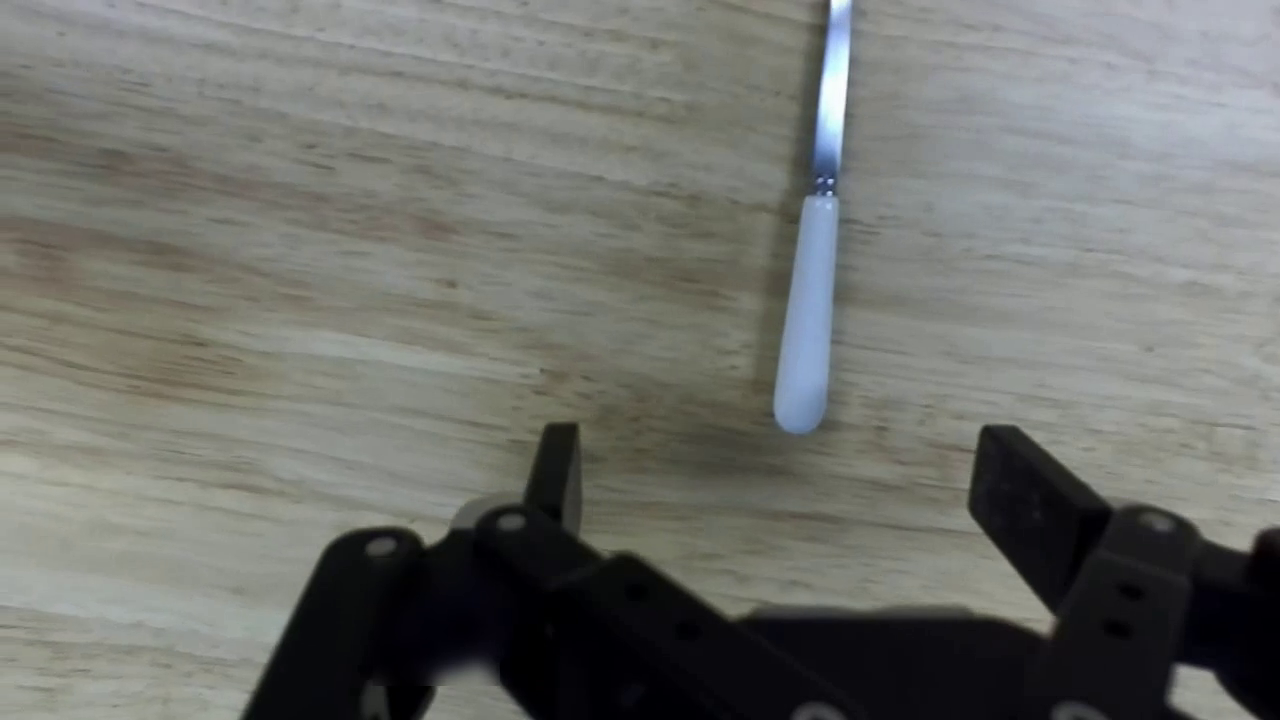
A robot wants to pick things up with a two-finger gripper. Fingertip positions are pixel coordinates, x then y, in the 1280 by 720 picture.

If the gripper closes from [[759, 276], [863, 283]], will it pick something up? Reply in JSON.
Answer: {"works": true}

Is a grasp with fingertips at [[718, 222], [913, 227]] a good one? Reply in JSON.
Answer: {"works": true}

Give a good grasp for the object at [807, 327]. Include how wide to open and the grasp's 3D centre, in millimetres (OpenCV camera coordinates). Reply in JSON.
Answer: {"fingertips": [[748, 257], [878, 263]], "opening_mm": 32, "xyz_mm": [42, -25, 182]}

